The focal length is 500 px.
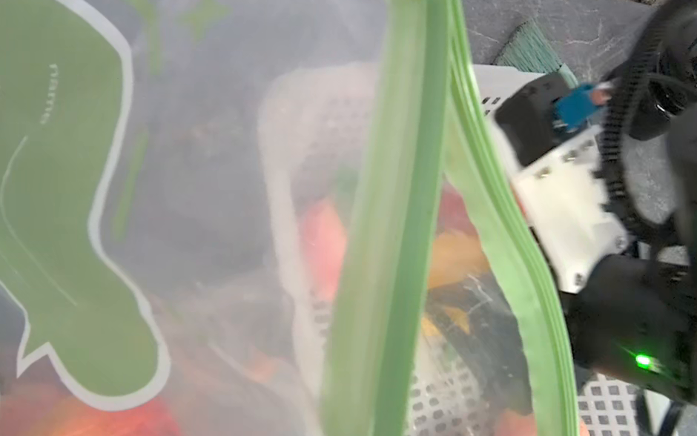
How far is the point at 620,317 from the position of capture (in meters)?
0.193

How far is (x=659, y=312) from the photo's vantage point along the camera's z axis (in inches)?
7.17

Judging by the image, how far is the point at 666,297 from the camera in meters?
0.180

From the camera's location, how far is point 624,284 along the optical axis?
19.5 cm

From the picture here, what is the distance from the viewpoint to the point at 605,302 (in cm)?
19.8

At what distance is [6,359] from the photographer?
7.93 inches

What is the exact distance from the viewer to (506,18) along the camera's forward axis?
0.533 meters

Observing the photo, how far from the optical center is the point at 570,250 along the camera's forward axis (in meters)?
0.213
